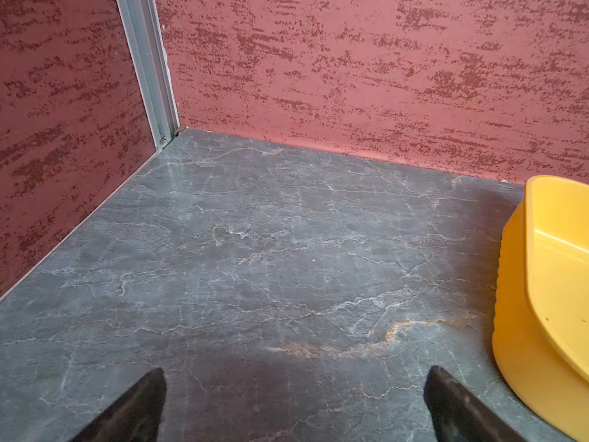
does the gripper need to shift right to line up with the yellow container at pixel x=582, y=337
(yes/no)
Yes.
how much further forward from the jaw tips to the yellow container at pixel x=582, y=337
97 mm.
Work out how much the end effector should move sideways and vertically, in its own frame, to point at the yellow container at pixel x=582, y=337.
245 mm right; 86 mm down.
